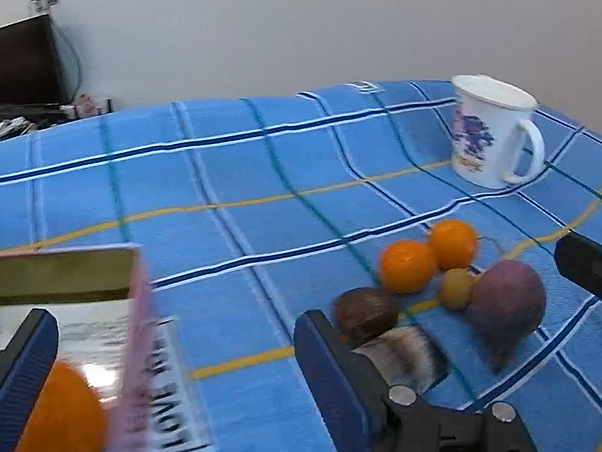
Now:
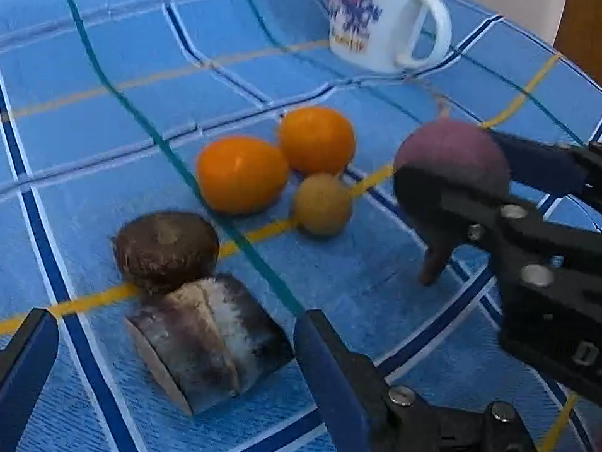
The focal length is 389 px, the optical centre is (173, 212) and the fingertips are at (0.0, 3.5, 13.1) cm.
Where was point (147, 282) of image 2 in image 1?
[359, 331]
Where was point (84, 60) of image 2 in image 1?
[270, 167]
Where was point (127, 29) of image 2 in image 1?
[302, 144]
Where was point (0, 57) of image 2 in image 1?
[200, 154]
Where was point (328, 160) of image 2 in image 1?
[462, 259]
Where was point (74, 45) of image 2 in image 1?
[261, 153]
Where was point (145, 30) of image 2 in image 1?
[316, 146]
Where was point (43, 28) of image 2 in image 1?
[237, 135]
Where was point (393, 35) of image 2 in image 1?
[501, 157]
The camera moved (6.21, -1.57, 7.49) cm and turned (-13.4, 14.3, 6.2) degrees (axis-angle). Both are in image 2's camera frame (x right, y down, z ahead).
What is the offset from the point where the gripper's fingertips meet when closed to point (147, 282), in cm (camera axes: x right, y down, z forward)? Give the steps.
In image 1: (359, 331)
Lens distortion: too large to triangulate
Depth ≈ 13.3 cm
Right of the camera = (x − centre x) × depth / focal length = (147 − 173) × 13.3 / 389 = -0.9 cm
Down from the camera = (y − centre y) × depth / focal length = (282 − 212) × 13.3 / 389 = 2.4 cm
Offset = (right, down, depth) − fingertips = (-0.9, 2.4, 13.3) − (0.0, 3.5, 13.1) = (-0.9, -1.1, 0.2) cm
Would closing now pinch that exact spot? maybe
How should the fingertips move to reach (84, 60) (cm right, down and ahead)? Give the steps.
In image 1: (270, 167)
Lens distortion: too large to triangulate
Depth ≈ 27.9 cm
Right of the camera ≈ -6.9 cm
Down from the camera ≈ -11.7 cm
Offset = (right, down, depth) − fingertips = (-6.9, -11.7, 27.9) − (0.0, 3.5, 13.1) = (-6.9, -15.2, 14.8) cm
Would closing now pinch that exact spot? no
